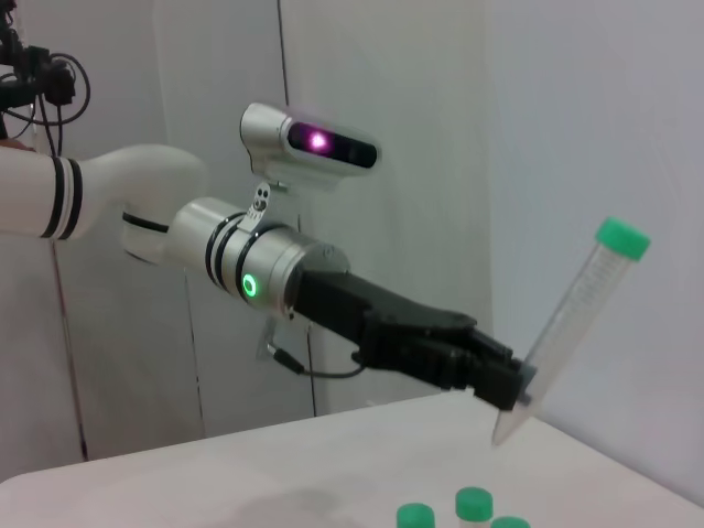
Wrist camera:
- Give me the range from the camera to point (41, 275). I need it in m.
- 1.988m.
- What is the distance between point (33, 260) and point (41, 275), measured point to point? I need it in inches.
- 1.8in.
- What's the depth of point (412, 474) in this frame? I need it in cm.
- 71.1cm.
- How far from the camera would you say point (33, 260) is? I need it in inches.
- 77.8in.
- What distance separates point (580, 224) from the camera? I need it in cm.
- 73.5cm.
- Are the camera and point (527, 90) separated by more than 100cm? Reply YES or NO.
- NO.
